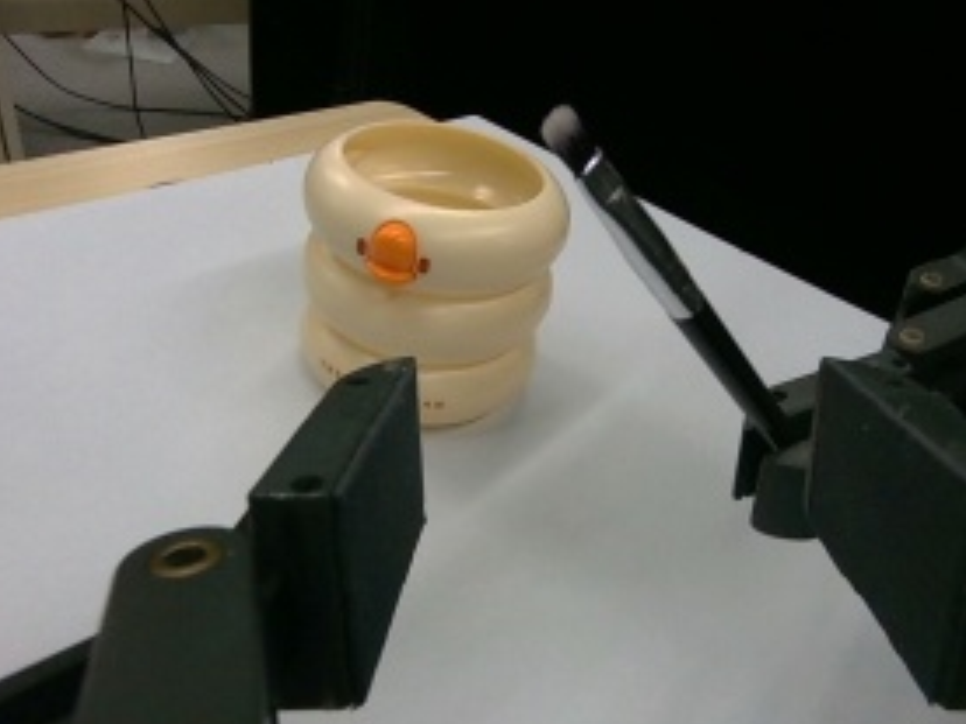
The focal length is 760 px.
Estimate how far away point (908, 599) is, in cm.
8.1
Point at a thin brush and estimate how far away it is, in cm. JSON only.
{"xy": [666, 285], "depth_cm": 10.8}
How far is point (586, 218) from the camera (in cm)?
51.4
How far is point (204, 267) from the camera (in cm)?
37.2
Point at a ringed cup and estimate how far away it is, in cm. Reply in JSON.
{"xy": [435, 267], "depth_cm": 26.1}
